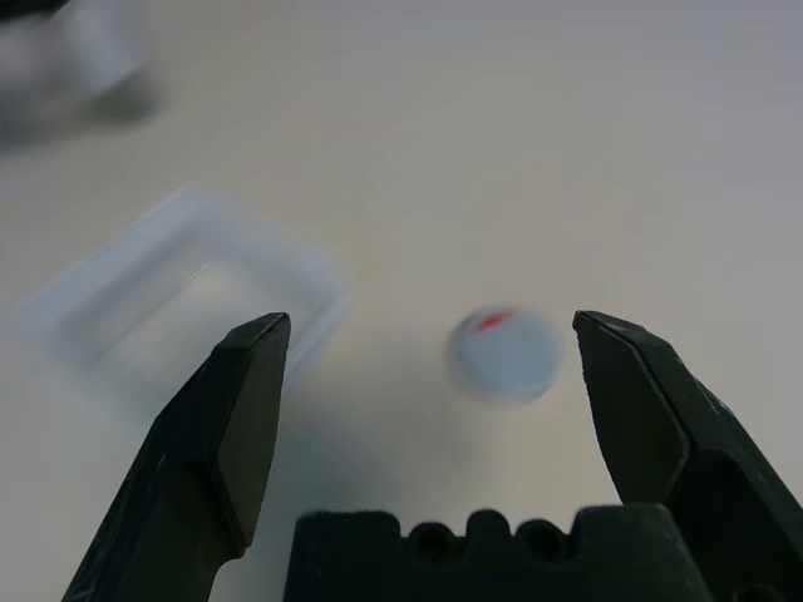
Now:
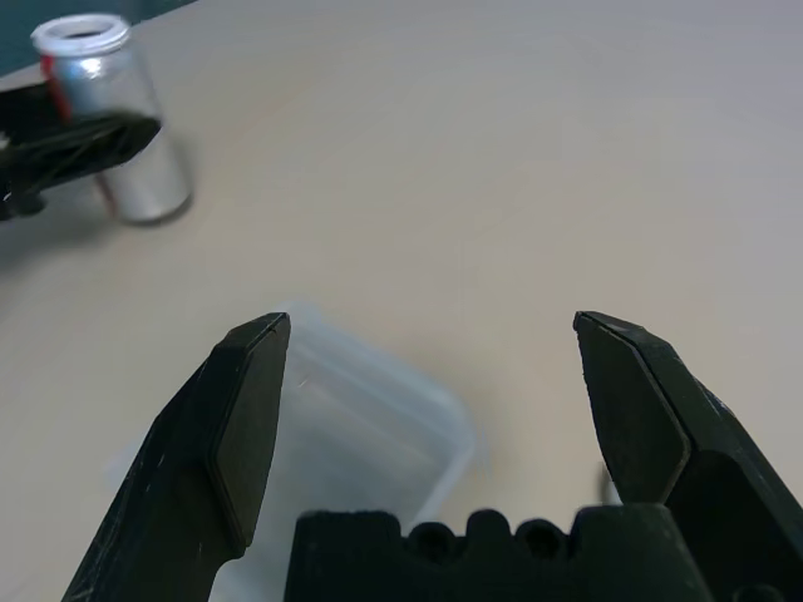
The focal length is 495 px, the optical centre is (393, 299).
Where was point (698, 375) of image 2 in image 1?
[550, 275]
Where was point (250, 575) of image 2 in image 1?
hidden
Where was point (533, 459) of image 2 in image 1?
[411, 339]
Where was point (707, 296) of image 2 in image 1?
[566, 216]
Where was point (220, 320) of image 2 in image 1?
[137, 237]
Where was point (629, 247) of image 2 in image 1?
[508, 178]
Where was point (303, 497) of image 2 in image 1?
hidden
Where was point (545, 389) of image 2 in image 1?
[425, 287]
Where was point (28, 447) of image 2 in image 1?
out of view
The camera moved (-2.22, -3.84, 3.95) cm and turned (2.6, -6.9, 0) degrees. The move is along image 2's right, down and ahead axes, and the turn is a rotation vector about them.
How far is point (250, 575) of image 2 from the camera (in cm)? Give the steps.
Match in image 1: hidden, so can't triangulate
Estimated depth ≈ 20.1 cm
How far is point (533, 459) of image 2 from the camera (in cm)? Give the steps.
Match in image 1: (411, 339)
Lens distortion: small
Corrected for the turn = (411, 339) rotated by (-2.6, 6.9, 0) degrees = (471, 362)
Disparity in y = 362 - 459 = -97 px
Pixels from centre = 362 - 299 = 63 px
Depth = (focal length × move down - pixels from centre × move ahead) / disparity = (495 × (-3.84) - 63 × 3.95) / (-97) = (-1900.8 - 248.85) / (-97) = -2149.65 / (-97) = 22.2 cm
